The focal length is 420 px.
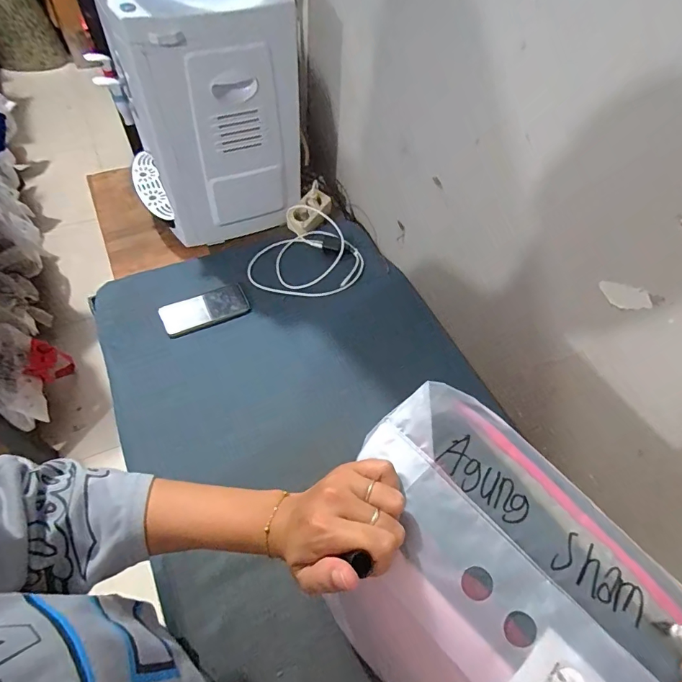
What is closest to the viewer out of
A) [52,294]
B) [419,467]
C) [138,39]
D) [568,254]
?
[419,467]

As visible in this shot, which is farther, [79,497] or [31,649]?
[79,497]

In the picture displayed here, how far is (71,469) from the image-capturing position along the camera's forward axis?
34.1cm

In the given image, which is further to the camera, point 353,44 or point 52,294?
point 52,294

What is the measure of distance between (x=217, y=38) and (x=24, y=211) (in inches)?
58.68

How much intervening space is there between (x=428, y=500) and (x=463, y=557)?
4.0 cm

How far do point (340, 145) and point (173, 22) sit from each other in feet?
1.541

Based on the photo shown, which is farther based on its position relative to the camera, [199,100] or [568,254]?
[199,100]

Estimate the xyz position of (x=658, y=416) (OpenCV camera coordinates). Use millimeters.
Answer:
(357, 87, 467)

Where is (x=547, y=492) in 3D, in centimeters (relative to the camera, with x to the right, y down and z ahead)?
(15.0, 11.1, 29.9)

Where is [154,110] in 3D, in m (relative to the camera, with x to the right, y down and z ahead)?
(-0.362, -0.443, 0.853)

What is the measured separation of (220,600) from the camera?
0.539 metres

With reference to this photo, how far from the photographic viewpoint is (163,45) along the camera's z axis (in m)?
0.673

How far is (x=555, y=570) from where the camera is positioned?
0.266 metres

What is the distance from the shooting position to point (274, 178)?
919 millimetres

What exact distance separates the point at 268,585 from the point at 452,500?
0.396 m

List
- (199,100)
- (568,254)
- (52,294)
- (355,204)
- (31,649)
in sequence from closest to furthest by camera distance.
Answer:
(31,649)
(568,254)
(199,100)
(355,204)
(52,294)

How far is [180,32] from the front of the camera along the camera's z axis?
0.654m

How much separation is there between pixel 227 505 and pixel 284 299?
23.39 inches

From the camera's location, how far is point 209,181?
0.861 m

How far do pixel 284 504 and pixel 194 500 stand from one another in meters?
0.073

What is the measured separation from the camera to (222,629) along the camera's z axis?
0.522 metres

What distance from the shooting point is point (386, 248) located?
0.979 m
